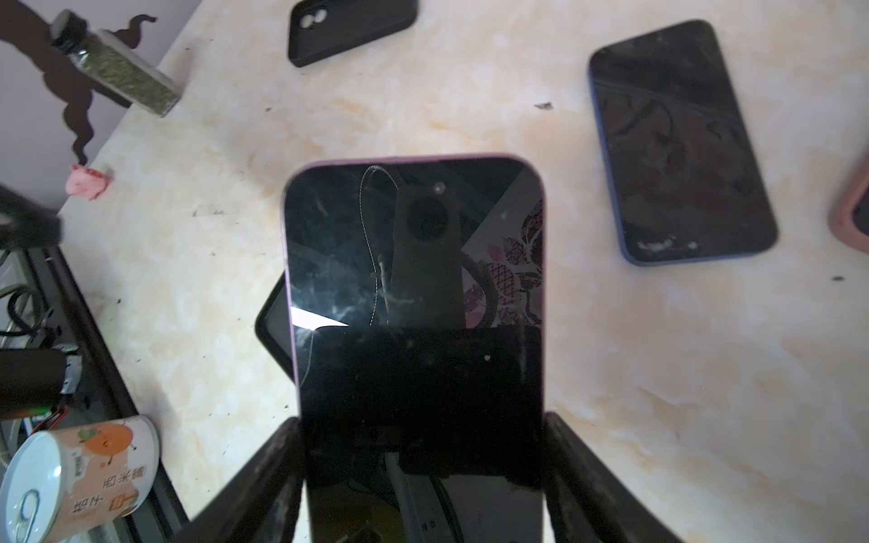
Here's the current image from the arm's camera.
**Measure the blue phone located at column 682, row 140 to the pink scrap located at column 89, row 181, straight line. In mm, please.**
625 mm

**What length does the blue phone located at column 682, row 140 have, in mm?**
145 mm

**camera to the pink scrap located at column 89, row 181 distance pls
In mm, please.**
394 mm

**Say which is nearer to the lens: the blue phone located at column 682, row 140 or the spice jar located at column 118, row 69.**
the blue phone

